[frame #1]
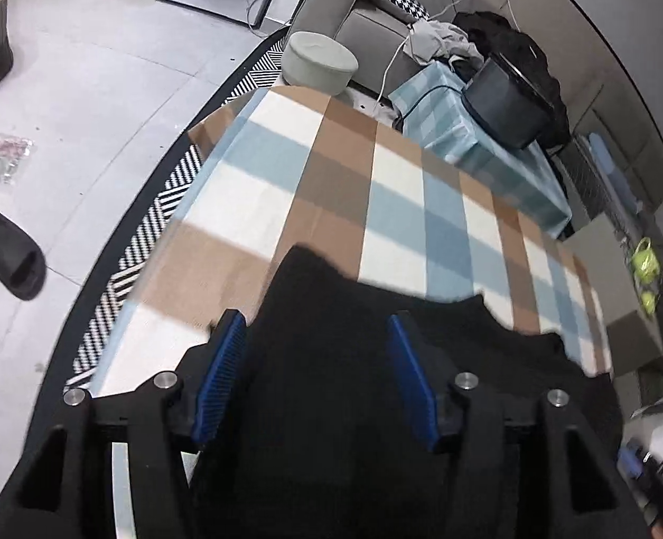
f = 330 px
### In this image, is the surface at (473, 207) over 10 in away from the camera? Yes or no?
yes

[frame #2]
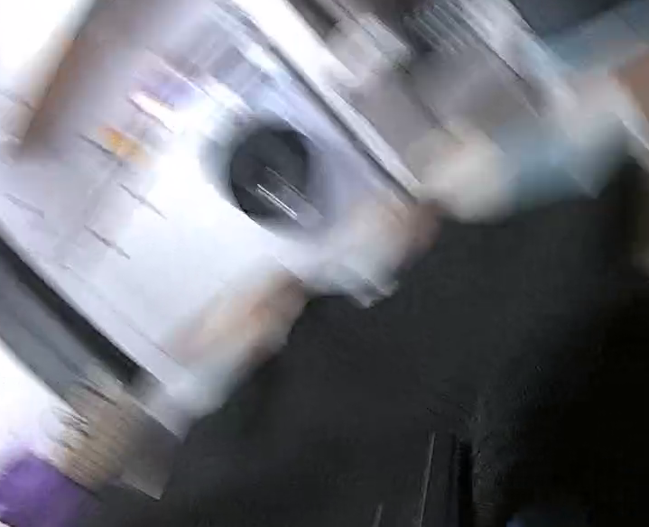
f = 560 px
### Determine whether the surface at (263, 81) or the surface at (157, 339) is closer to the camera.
the surface at (263, 81)

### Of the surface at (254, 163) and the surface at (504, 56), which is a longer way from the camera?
the surface at (254, 163)

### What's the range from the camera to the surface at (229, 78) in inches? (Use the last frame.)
about 101.1 in

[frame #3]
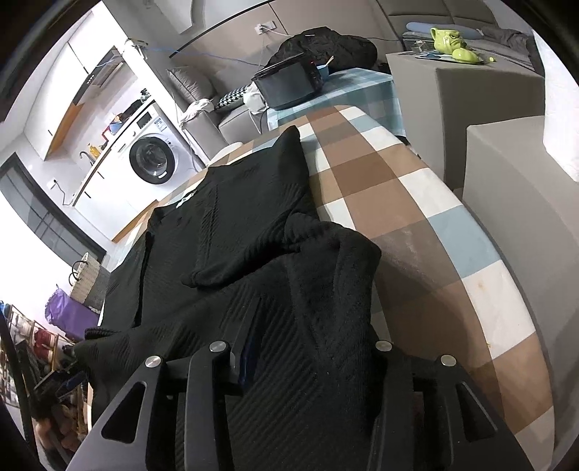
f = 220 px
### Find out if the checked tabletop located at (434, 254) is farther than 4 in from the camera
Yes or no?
yes

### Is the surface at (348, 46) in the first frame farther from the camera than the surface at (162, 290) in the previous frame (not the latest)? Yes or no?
no

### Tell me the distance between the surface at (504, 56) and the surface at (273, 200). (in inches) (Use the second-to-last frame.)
about 52.3 in

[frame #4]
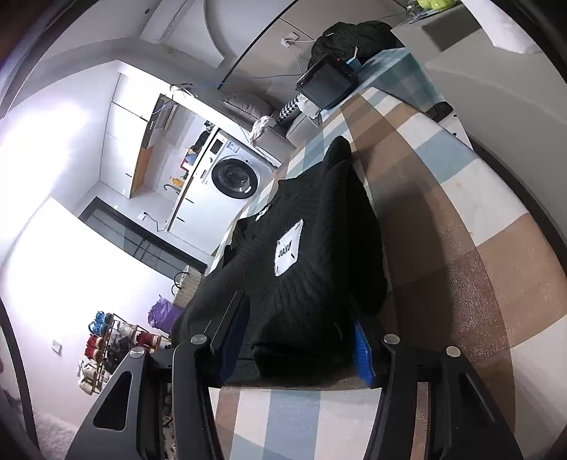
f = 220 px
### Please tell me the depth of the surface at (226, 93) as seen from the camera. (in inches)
about 87.2 in

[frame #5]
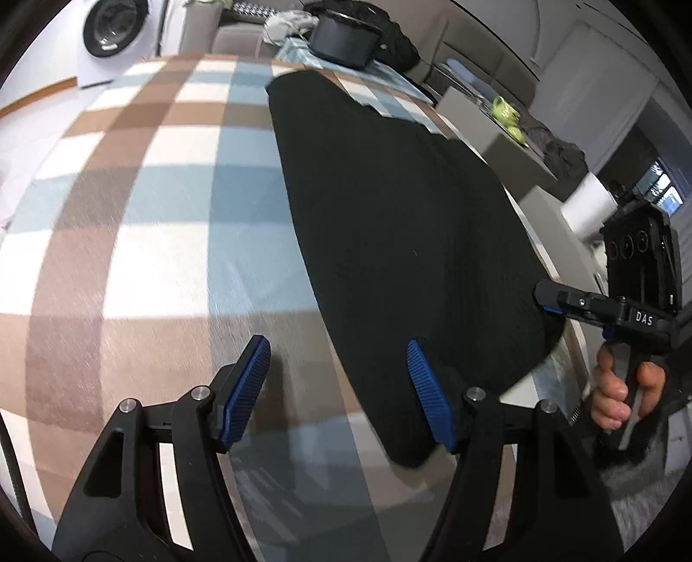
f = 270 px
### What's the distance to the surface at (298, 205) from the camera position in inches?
about 8.3 in

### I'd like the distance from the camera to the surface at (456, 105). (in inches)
about 35.3 in

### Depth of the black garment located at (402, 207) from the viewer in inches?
about 9.1 in

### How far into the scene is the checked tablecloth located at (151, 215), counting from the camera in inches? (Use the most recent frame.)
about 6.5 in

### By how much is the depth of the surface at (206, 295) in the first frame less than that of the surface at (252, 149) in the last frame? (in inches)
1.3 in

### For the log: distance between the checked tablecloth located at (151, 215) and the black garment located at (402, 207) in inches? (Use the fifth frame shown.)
about 8.3 in

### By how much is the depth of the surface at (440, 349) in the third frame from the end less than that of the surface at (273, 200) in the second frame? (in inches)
96.4 in

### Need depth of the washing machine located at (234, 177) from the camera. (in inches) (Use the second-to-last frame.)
about 91.3 in

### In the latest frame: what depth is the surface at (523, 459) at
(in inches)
about 2.1 in

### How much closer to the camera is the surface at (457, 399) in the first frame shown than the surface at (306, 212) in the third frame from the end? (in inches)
6.0 in

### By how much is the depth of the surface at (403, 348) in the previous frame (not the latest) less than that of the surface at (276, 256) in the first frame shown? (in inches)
7.2 in

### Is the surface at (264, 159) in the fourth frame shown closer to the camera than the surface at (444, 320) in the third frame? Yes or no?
no

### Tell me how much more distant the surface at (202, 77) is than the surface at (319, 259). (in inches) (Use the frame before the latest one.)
about 76.5 in

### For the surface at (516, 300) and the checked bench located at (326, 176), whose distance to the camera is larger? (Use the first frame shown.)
the surface at (516, 300)

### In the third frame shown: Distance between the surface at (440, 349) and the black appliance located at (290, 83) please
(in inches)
about 42.2 in

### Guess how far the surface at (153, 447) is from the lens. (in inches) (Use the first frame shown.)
about 2.2 in

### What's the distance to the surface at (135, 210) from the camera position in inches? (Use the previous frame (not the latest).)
about 124.0 in

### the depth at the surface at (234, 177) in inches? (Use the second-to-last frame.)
about 91.3 in

